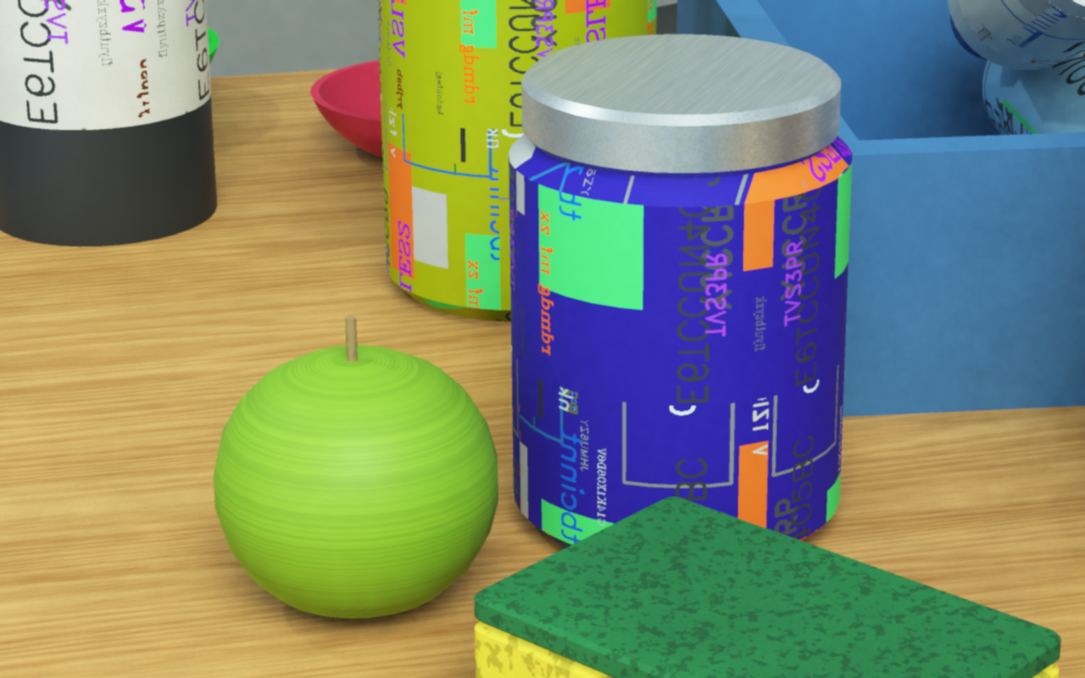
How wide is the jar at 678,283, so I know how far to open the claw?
0.080 m
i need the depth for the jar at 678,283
0.584 m
